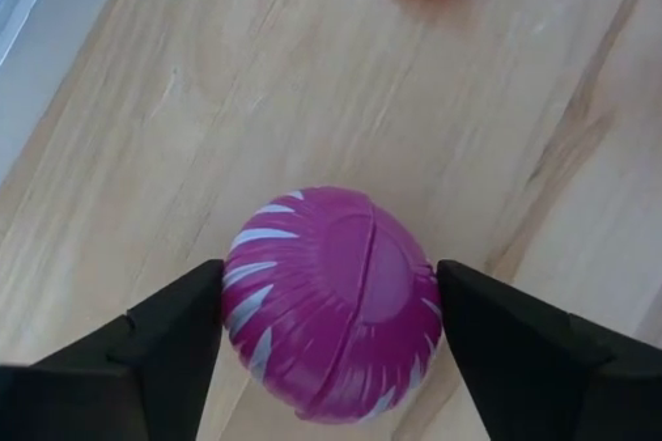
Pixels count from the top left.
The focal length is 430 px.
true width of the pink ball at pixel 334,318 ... 2.1 inches.
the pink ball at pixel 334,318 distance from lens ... 3.5 inches.
